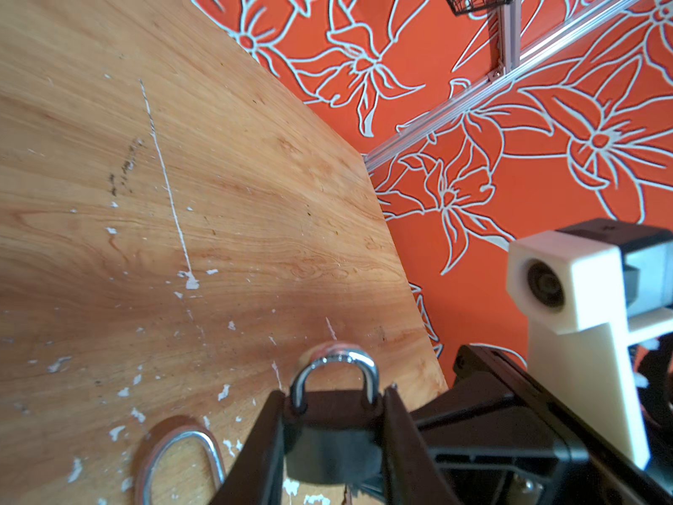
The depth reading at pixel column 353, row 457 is eight centimetres.
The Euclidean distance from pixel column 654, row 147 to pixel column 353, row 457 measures seventy-nine centimetres.
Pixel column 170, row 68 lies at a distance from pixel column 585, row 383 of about thirty-eight centimetres.
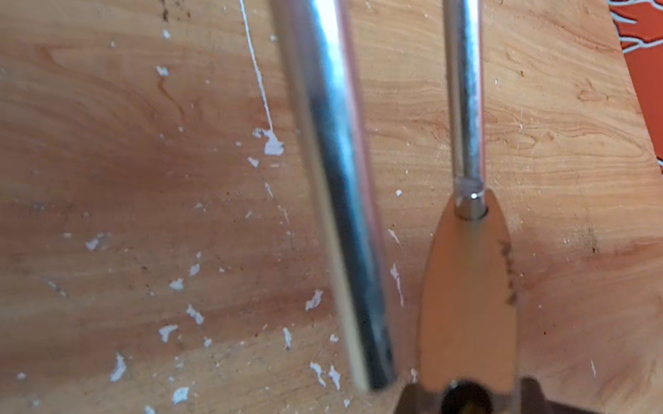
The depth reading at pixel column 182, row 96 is twenty-five centimetres.
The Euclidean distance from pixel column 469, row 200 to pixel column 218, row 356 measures sixteen centimetres.
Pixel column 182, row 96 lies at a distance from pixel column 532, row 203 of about twenty-seven centimetres.
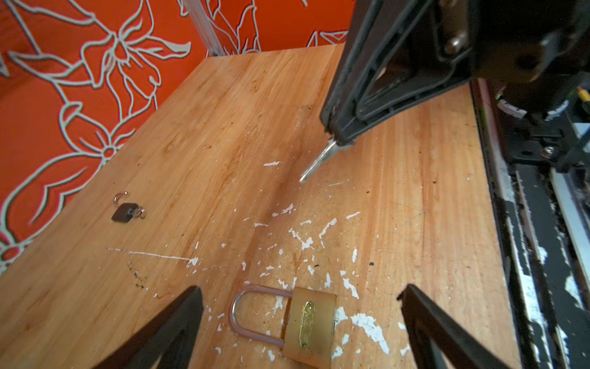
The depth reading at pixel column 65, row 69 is forty-two centimetres.
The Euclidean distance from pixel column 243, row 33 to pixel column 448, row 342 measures eighty-one centimetres.
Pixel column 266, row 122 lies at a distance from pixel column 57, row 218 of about forty-four centimetres.
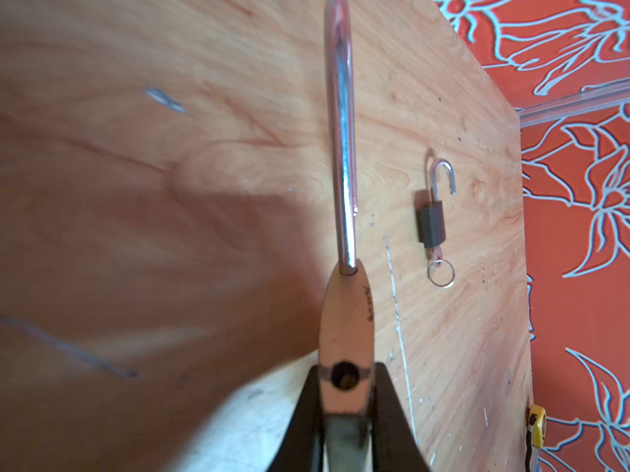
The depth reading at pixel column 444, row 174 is twenty-three centimetres.
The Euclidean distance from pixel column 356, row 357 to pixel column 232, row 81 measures nine centimetres.
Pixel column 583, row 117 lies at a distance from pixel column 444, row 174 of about fifty-seven centimetres.
